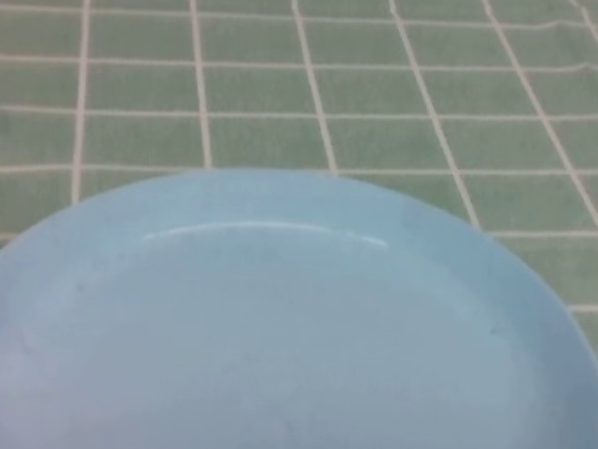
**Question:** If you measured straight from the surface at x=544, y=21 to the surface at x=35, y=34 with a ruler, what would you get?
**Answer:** 23.2 centimeters

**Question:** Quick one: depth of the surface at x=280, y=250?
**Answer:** 35.4 centimeters

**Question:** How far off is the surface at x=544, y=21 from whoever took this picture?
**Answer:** 50.2 centimeters

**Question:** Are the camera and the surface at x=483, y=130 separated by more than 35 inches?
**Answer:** No

